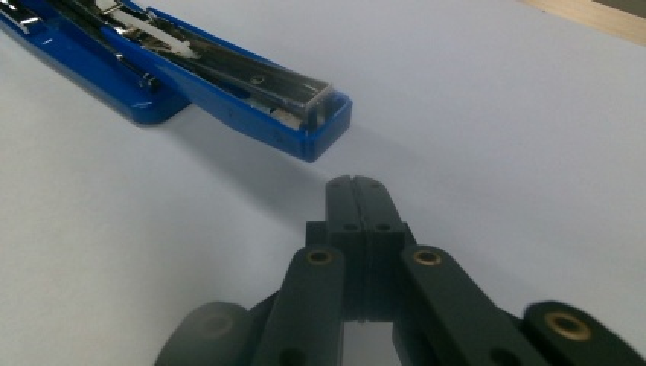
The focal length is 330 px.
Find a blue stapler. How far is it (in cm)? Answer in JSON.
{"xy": [151, 64], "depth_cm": 13.1}
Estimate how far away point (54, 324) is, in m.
0.104
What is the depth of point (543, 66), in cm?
20.1
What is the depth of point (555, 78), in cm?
19.5
